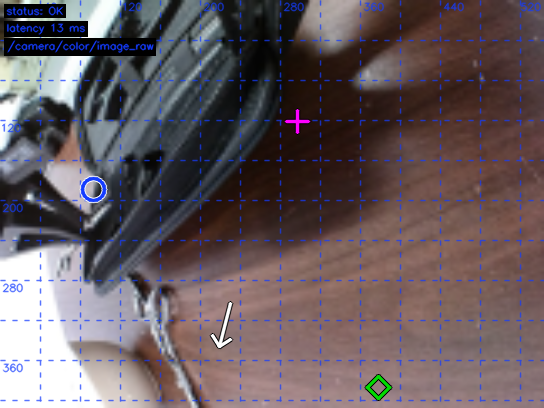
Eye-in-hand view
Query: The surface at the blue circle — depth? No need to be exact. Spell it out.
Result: Eleven inches.
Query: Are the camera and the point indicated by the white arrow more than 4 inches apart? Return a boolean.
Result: True
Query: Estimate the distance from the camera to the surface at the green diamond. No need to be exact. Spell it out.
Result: Four inches.
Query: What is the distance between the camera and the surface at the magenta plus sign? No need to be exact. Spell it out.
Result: Five inches.
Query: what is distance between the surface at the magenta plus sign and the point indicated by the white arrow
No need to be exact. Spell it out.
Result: Five inches.
